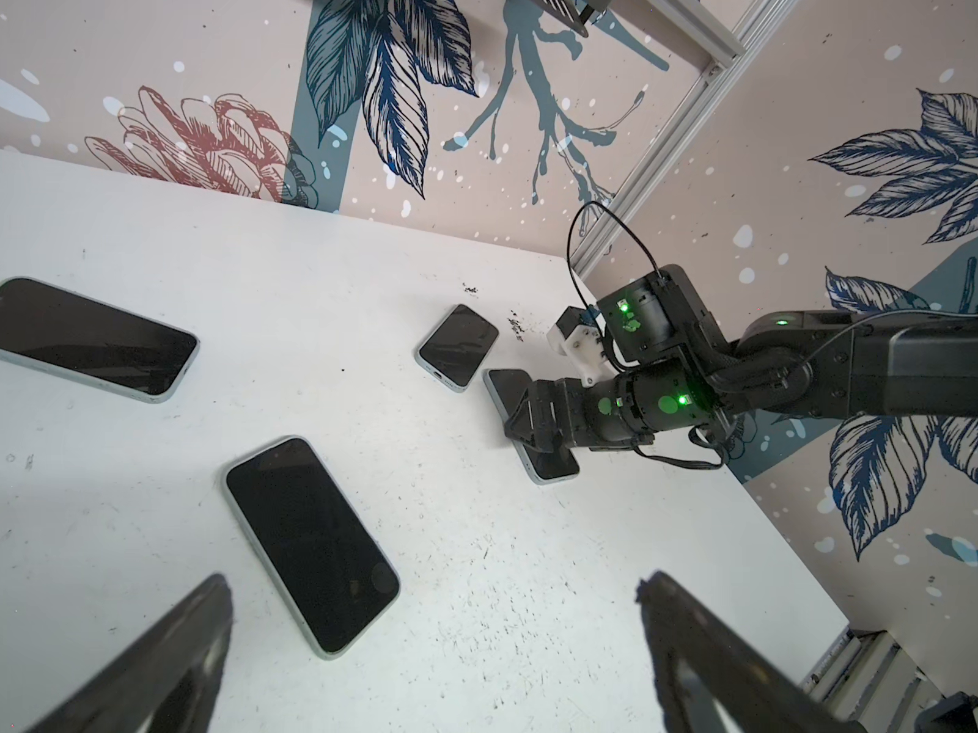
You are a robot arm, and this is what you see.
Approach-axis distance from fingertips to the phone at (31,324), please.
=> Measured along the approach axis, the fingertips are short of the phone at (31,324) by 0.235 m.
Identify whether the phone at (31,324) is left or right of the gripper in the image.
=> To center on the phone at (31,324), the arm must translate left.
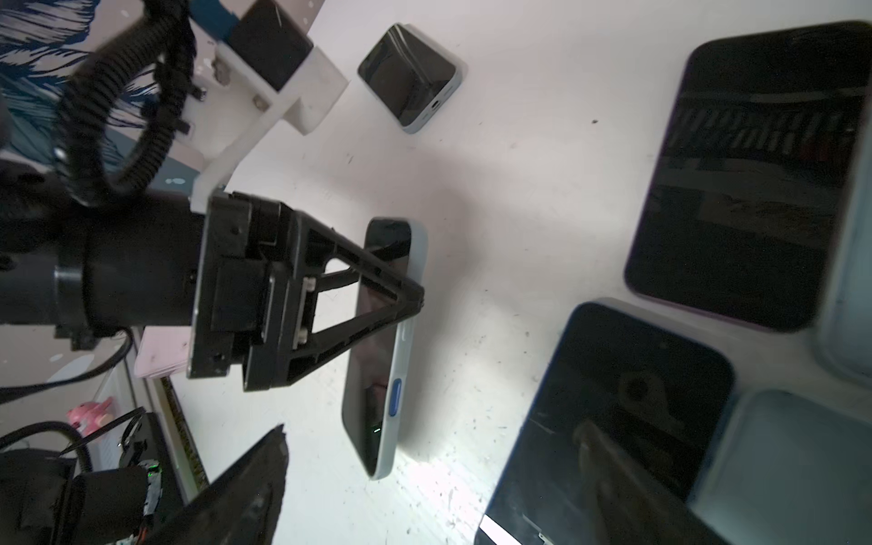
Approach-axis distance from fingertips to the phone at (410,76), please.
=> Measured along the approach axis, the fingertips are short of the phone at (410,76) by 0.303 m.
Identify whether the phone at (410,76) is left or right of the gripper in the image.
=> To center on the phone at (410,76), the arm must translate left.
